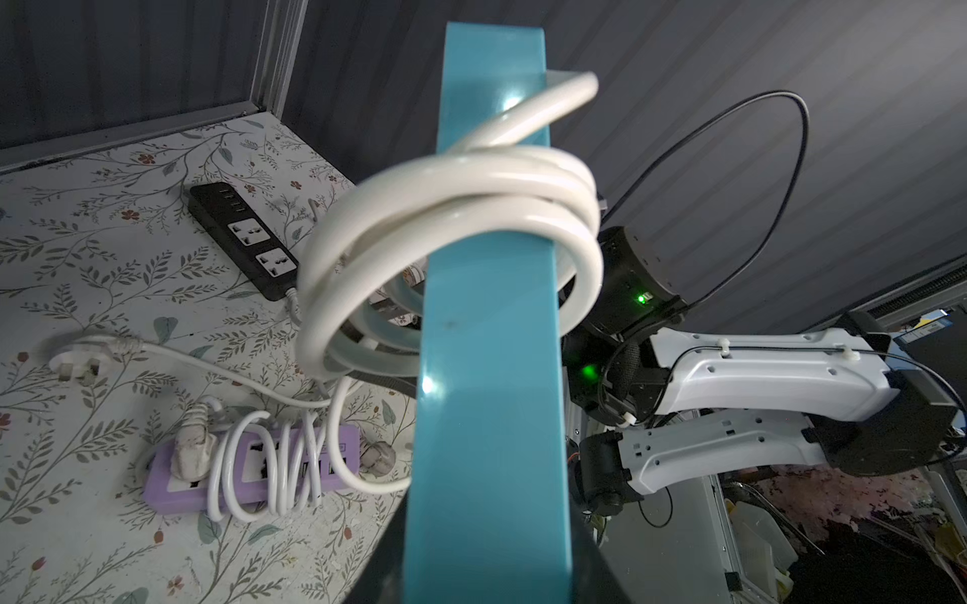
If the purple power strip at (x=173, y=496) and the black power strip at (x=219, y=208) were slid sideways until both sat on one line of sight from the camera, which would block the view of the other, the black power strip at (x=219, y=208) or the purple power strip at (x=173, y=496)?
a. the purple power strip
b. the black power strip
a. the purple power strip
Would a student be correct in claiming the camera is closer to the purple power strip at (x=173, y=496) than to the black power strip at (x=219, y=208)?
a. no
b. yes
b. yes
